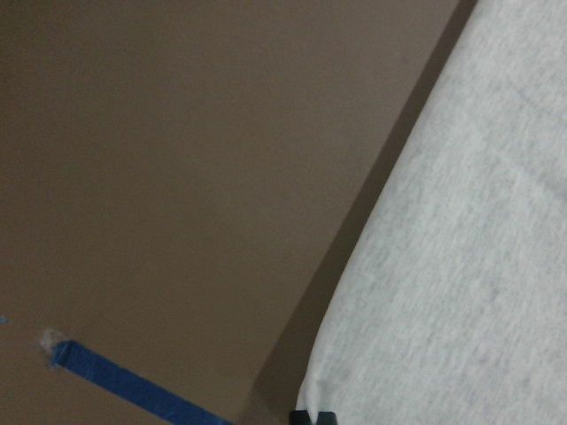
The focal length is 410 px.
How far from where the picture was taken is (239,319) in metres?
0.166

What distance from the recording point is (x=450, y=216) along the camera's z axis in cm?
18.3

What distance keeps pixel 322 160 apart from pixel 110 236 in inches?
3.53

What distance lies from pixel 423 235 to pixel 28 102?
16.6cm

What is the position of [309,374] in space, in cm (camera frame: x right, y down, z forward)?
(1.0, 6.5, 16.8)

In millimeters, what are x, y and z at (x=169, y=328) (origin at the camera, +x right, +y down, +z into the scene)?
(-45, 44, 161)

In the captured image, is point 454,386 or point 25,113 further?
point 454,386

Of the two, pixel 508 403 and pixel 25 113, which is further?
pixel 508 403

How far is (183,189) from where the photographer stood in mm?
162

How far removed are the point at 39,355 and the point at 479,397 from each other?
0.604 ft

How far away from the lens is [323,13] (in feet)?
0.568

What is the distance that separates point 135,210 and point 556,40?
207 millimetres

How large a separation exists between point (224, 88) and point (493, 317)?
0.155 metres

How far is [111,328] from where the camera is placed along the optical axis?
15.7 centimetres

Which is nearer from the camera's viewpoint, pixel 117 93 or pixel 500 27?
pixel 117 93

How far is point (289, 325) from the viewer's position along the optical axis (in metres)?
0.170

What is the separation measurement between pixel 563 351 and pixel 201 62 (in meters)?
0.209

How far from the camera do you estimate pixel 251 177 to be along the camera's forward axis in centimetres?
16.7

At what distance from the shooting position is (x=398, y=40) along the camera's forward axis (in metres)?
0.179

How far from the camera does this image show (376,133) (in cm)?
17.7

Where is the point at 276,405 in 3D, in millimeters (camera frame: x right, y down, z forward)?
(-3, 78, 169)
